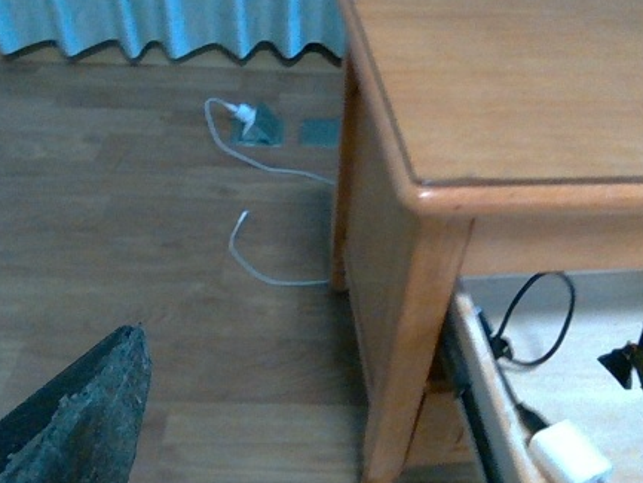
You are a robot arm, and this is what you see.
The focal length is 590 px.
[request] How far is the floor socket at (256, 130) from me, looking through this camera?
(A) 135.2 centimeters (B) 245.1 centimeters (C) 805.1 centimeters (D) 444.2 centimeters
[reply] A
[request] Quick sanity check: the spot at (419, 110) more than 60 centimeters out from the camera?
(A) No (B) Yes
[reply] A
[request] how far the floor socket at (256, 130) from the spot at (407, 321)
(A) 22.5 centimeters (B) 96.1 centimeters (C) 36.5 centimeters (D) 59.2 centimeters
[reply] B
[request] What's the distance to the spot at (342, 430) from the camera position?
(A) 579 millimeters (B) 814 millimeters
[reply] B
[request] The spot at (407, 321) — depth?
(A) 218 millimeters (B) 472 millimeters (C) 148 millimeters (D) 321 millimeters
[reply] B
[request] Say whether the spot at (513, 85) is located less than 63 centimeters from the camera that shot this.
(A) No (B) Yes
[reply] B
